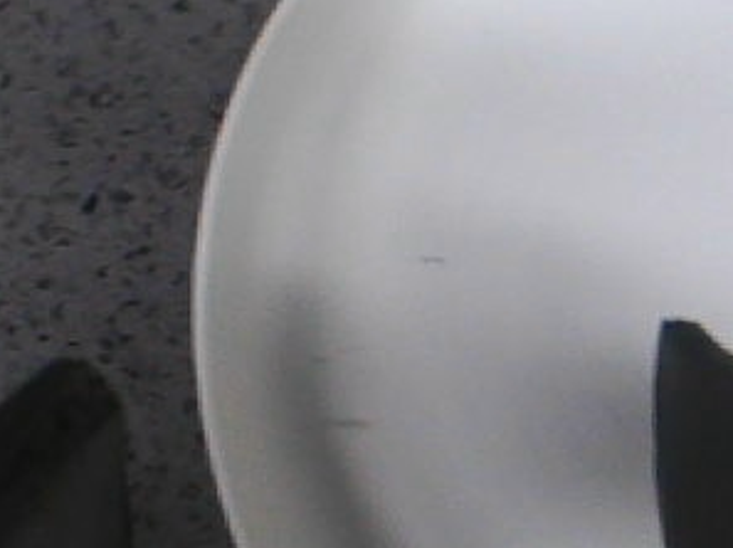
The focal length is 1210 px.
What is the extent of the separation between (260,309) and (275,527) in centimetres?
3.3

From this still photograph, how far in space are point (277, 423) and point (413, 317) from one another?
1.10 inches

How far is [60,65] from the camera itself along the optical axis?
0.673ft

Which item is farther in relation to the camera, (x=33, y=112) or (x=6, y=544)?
(x=33, y=112)

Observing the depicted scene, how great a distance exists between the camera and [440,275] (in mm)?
202

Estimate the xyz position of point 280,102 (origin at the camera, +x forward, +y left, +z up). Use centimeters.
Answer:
(19.0, 1.4, 2.7)

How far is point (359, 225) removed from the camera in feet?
0.657

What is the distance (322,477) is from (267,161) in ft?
0.167

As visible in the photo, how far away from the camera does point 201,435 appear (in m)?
0.199

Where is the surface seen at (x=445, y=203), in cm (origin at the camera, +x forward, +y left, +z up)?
(20.3, -1.3, 1.2)

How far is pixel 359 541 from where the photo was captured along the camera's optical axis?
19.6 centimetres

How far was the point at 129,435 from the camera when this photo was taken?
0.198m

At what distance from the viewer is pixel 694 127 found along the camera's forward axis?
207 millimetres

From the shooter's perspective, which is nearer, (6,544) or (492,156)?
(6,544)

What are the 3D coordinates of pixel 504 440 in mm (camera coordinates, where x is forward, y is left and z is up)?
(199, -22, -27)

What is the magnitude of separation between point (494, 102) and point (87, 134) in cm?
6.9

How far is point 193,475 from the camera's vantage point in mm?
198

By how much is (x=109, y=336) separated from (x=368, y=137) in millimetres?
53

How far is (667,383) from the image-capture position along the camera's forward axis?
4.74 inches

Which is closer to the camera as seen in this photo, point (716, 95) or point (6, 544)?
point (6, 544)
